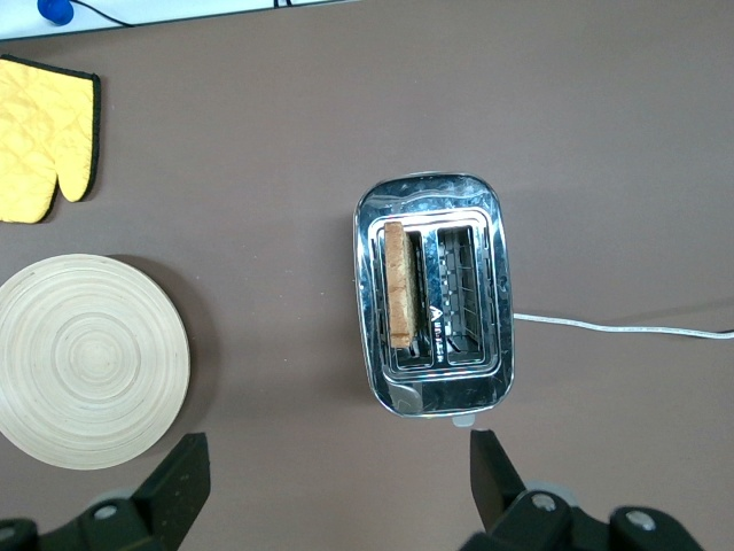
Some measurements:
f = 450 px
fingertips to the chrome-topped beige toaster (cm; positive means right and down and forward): (+7.7, -0.3, +28.3)
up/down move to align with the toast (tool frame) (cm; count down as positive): -2.5
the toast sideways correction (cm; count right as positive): +3.9
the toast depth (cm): 40.4
